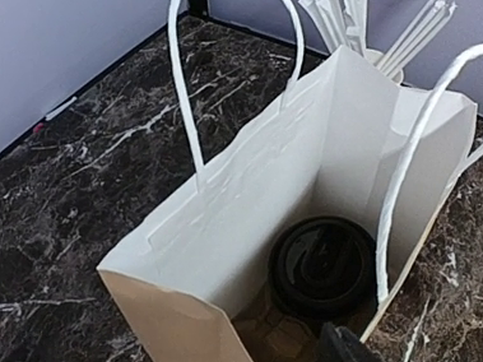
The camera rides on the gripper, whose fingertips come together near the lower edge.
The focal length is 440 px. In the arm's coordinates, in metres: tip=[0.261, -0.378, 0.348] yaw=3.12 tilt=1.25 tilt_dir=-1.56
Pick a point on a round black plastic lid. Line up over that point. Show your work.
Round black plastic lid: pixel (326, 263)
Spot straight below the gripper: below the image
Offset right in the image ≈ 0.088 m
Offset up in the image ≈ 0.124 m
Image right, in the arm's axes = (cos(yaw), sin(yaw)) = (cos(3.12), sin(3.12)) = (-1.000, 0.022)
Image up, in the arm's axes = (-sin(yaw), cos(yaw)) = (-0.022, -1.000)
Move = offset right · image right + offset up · image up = 0.088 · (-1.000, 0.022) + 0.124 · (-0.022, -1.000) = (-0.091, -0.122) m
Target = tip + move = (0.261, -0.378) + (-0.091, -0.122) = (0.170, -0.500) m
Length of the move = √((-0.091)² + (-0.122)²) = 0.152 m
Already lined up (within 0.02 m)? 0.152 ≥ 0.02, so no
